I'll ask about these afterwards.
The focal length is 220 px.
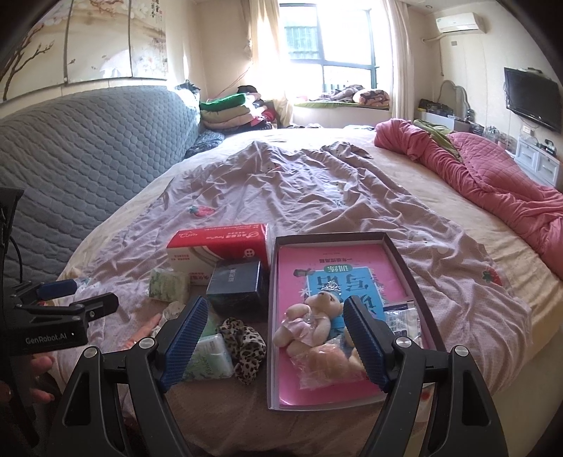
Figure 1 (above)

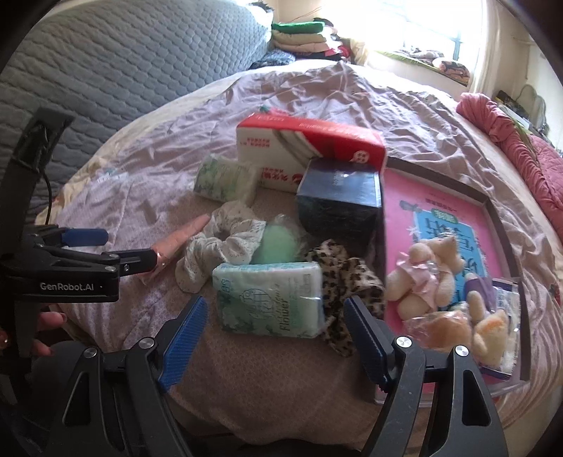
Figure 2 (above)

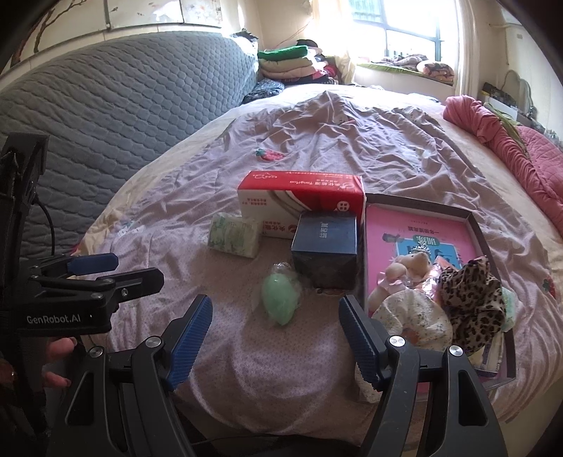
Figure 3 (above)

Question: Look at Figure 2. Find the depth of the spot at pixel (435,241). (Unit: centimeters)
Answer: 17.5 cm

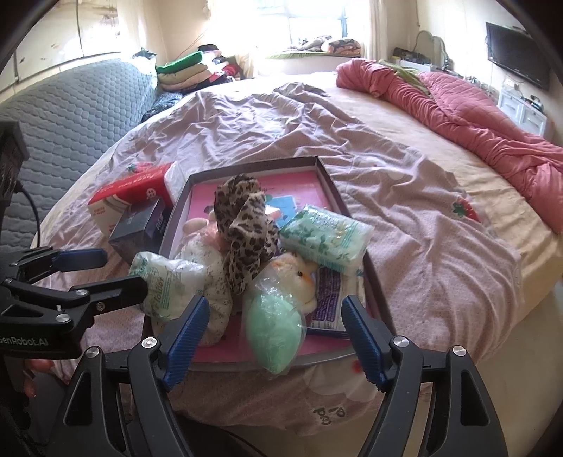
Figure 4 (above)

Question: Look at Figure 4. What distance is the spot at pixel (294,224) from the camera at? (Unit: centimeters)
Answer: 20.0 cm

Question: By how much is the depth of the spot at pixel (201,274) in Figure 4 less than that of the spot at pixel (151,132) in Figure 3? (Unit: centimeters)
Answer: 44.5 cm

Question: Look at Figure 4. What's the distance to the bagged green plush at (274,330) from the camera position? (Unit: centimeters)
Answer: 13.4 cm

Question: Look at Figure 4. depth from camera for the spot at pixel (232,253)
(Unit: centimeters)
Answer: 15.5 cm

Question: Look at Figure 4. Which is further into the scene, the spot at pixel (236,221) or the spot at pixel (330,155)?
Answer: the spot at pixel (330,155)

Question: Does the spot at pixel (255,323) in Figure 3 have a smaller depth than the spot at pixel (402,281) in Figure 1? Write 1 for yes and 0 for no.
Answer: 1

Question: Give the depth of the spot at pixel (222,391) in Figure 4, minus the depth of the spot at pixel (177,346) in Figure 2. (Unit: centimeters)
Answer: 9.1 cm

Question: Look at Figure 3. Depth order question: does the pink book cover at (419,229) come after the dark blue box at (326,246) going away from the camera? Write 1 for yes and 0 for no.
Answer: 1

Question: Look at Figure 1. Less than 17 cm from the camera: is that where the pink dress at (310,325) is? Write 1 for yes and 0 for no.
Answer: 0

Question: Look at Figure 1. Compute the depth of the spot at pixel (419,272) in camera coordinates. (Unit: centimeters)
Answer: 33.3 cm

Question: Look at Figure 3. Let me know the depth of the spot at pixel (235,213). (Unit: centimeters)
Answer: 39.1 cm

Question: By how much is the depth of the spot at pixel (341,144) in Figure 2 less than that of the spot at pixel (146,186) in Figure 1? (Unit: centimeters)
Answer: 66.4 cm

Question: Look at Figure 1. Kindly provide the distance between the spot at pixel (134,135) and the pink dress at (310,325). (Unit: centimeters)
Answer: 113.0 cm

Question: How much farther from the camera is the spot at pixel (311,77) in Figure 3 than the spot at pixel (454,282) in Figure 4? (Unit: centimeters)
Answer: 124.8 cm

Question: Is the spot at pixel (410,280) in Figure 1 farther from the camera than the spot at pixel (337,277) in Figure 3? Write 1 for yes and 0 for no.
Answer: 1

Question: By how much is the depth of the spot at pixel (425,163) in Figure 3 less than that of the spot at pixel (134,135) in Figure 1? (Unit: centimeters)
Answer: 36.8 cm

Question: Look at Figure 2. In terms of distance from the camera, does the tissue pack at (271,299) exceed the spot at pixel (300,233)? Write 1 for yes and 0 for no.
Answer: 0

